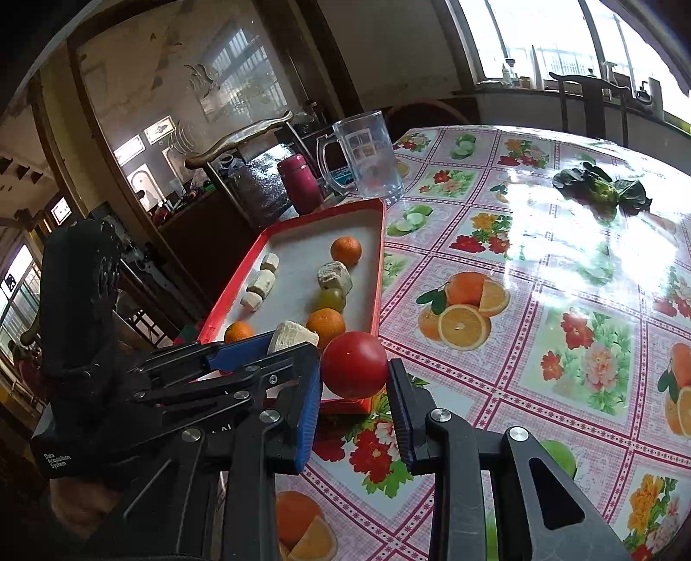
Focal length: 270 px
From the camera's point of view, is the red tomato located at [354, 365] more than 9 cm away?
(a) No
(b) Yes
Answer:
b
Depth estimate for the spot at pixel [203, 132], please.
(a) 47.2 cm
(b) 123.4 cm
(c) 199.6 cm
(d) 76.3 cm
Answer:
b
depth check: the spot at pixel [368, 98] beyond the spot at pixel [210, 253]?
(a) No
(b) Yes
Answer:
b
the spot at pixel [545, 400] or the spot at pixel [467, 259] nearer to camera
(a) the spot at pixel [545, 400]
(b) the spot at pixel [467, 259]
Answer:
a
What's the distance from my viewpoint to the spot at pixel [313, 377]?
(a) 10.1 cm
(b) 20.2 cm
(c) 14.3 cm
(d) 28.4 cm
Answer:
a
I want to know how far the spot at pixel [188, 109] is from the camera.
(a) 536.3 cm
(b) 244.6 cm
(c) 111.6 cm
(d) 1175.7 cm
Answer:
c
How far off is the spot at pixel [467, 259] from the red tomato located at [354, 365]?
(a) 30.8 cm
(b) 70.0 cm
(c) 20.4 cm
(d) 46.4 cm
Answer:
c
